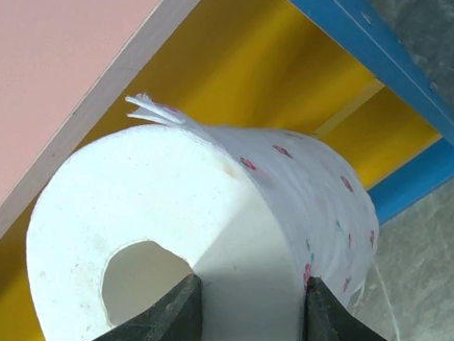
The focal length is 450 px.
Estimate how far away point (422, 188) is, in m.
0.486
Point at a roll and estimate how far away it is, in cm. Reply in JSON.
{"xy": [235, 205], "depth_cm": 13.0}
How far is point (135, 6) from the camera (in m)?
0.151
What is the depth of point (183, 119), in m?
0.137
